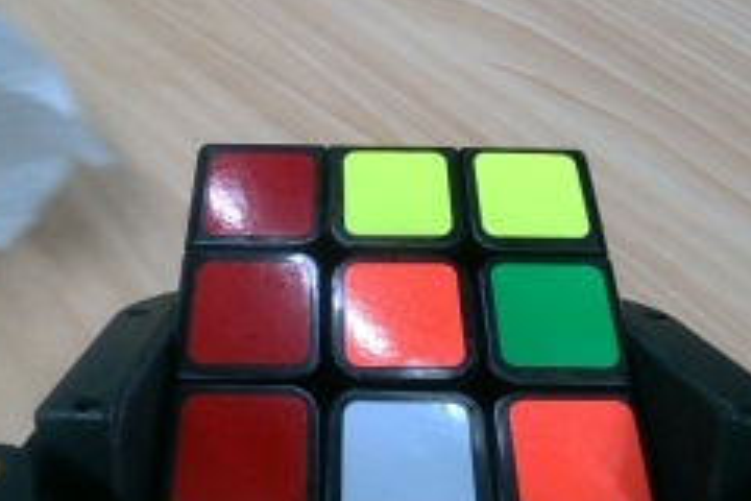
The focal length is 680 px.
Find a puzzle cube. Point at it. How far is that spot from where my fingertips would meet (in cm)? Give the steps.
Where the fingertips would meet: pixel (371, 365), depth ≈ 11.2 cm
Puzzle cube: pixel (402, 339), depth ≈ 7.5 cm
Ahead = object depth - fingertip depth = 7.5 - 11.2 = -3.7 cm
Right of the fingertips ≈ 0.0 cm
Down from the fingertips ≈ -0.5 cm
Straight-line distance = √(ahead² + right² + down²) = √((-3.7)² + 0.0² + (-0.5)²) = 3.7 cm
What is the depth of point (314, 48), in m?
0.208
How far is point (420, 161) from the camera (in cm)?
9.0
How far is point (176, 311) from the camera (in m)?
0.080
